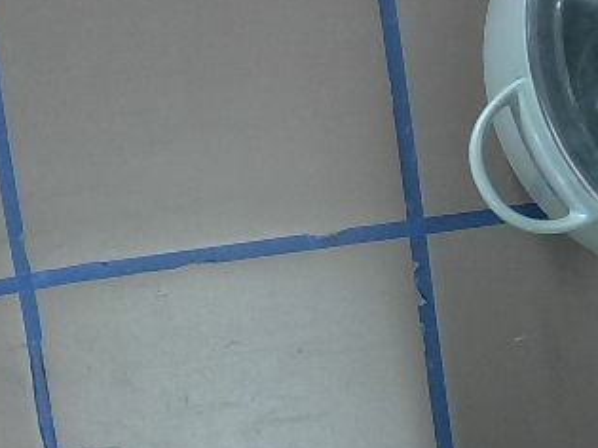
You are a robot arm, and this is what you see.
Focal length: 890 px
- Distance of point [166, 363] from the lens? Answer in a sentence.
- That's 532 mm.
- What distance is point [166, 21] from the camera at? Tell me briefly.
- Depth: 526 mm.
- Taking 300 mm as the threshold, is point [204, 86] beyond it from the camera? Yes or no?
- yes
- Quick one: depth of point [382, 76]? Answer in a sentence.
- I'd estimate 516 mm.
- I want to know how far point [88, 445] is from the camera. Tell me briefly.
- Close to 538 mm.
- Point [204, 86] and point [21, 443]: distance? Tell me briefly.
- 243 mm
